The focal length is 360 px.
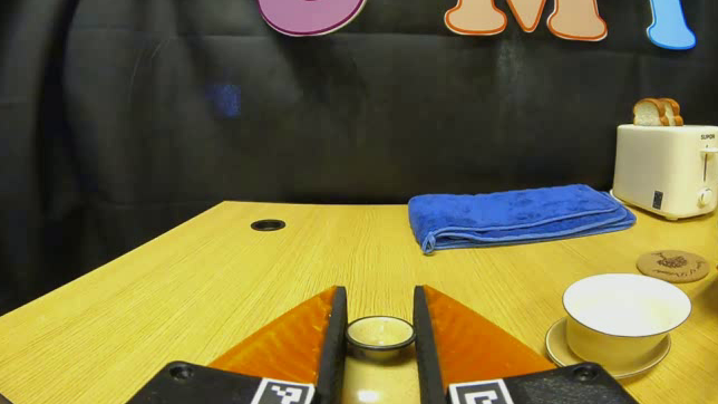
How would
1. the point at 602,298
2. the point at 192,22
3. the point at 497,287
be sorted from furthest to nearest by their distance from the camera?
the point at 192,22 → the point at 497,287 → the point at 602,298

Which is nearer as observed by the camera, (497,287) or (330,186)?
(497,287)

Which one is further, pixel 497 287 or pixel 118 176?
pixel 118 176

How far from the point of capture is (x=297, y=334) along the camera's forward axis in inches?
4.61

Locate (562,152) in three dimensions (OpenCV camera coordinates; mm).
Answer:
(378, -90, 582)

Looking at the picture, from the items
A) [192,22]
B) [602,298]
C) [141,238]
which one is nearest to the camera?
[602,298]

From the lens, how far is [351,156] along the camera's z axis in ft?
2.052

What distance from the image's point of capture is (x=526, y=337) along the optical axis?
229mm

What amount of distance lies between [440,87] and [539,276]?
1.279 ft

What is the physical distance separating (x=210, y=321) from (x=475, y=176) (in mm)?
516

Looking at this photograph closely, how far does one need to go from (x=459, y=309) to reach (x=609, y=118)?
637mm

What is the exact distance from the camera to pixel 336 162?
2.072ft

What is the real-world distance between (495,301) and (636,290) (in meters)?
0.136

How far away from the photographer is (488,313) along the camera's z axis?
0.906 feet

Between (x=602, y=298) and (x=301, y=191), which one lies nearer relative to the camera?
(x=602, y=298)

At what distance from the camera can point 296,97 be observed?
0.593 m

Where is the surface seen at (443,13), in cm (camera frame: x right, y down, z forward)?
(14.1, -35.2, 50.6)

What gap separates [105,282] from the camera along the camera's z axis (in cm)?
28.2

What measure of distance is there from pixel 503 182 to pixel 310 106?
38.3 centimetres

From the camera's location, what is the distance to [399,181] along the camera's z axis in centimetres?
63.7

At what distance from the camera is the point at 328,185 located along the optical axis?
0.649 metres

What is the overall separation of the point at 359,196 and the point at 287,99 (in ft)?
0.779

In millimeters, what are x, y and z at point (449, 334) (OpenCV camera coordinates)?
(30, 54, 116)
